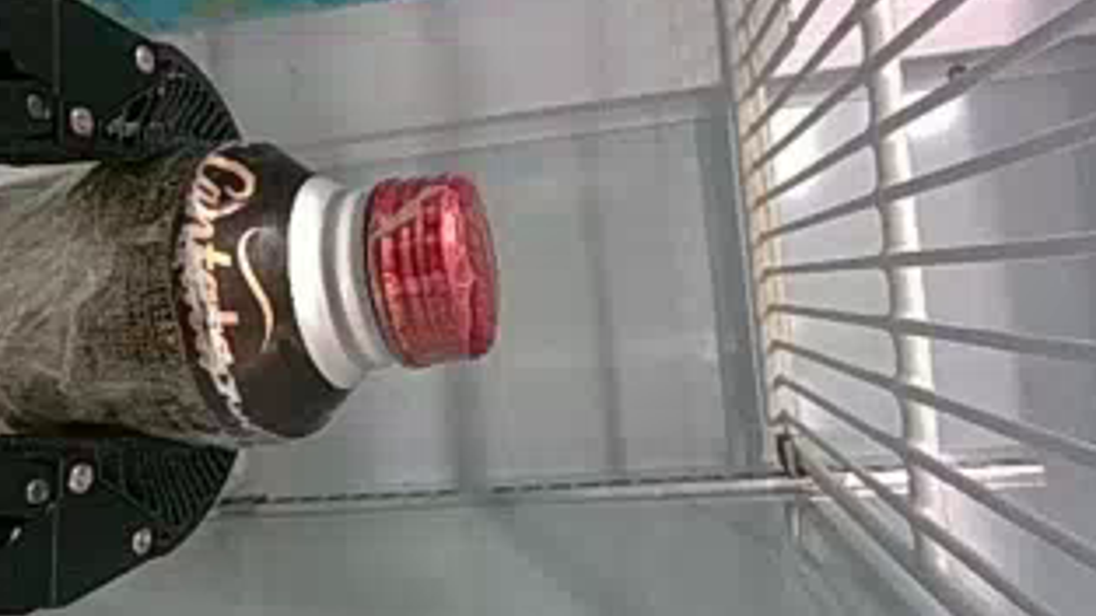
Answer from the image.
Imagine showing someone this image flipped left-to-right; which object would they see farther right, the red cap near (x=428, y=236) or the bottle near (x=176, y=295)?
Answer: The bottle.
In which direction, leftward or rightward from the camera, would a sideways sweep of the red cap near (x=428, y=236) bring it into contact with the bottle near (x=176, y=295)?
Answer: Leftward.
